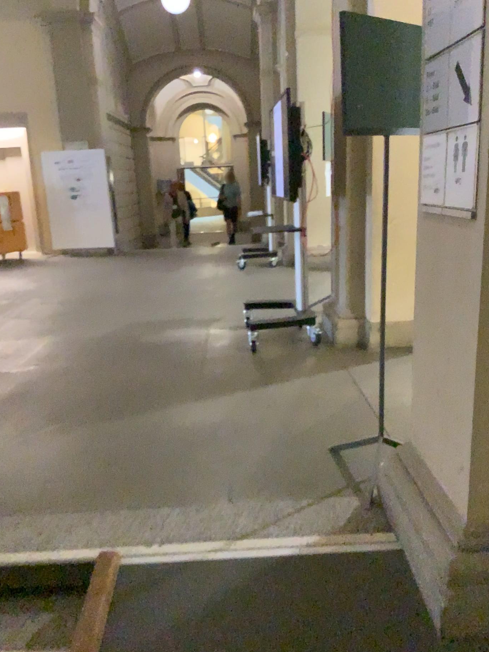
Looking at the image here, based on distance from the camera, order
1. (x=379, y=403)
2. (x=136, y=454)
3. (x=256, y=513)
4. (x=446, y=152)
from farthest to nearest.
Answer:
(x=136, y=454) > (x=379, y=403) > (x=256, y=513) > (x=446, y=152)

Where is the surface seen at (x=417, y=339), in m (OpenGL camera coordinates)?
(0.63, -0.05, -2.09)

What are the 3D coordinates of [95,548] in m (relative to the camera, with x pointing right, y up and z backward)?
(-0.54, -0.81, -2.10)

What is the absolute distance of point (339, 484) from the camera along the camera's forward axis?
96.4 inches

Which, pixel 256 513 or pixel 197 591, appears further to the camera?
pixel 256 513

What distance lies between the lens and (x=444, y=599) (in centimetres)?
168

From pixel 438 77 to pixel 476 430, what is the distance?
1.02 m

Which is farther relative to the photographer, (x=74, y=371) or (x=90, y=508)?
(x=74, y=371)

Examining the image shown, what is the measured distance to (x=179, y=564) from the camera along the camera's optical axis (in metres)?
1.98

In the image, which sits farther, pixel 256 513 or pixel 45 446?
pixel 45 446

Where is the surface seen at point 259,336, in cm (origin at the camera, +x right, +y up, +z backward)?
(12, -9, -464)

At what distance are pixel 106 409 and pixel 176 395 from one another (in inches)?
16.8

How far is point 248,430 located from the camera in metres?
3.02

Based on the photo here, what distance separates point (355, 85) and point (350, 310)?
8.67ft

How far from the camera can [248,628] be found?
1.71m

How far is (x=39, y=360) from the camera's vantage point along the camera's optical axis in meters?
4.35

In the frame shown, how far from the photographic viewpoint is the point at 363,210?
415cm

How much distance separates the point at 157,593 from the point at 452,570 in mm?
916

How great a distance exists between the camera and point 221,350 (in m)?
4.38

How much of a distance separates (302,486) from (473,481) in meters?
0.98

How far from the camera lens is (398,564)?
6.37 feet

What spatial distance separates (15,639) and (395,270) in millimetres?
3017

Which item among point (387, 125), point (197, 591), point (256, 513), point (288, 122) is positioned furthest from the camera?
point (288, 122)
